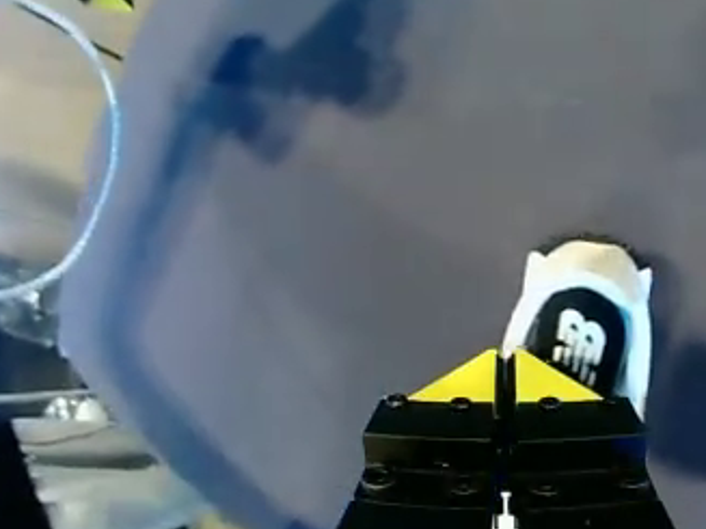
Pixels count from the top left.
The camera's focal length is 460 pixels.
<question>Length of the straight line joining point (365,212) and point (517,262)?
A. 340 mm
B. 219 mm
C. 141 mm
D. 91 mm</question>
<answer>C.</answer>
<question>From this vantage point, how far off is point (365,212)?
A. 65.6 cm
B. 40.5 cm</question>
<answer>B.</answer>
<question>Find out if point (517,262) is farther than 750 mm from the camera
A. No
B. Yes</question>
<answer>A.</answer>
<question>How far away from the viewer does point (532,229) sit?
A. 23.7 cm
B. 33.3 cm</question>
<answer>B.</answer>
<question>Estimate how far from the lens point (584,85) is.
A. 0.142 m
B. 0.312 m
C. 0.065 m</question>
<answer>B.</answer>
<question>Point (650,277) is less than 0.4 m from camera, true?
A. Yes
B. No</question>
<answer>A.</answer>
